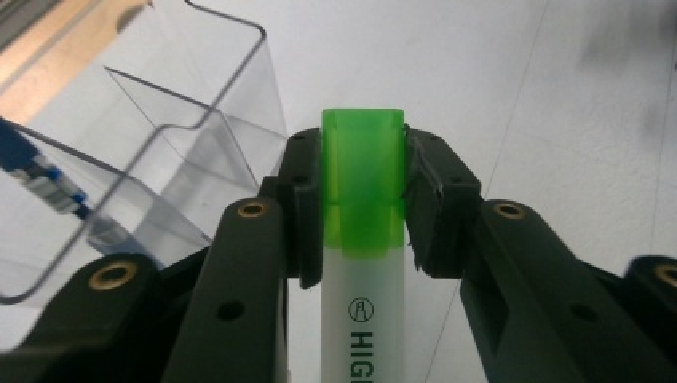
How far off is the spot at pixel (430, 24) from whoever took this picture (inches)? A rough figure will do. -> About 11 in
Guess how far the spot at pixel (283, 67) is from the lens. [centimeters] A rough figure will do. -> About 25 cm
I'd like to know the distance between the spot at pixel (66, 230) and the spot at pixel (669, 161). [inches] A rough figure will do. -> About 15 in
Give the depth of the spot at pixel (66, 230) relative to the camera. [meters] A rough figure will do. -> About 0.20 m
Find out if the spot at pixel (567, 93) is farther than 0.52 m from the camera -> No
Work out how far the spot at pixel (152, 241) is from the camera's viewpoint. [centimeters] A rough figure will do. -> About 13 cm
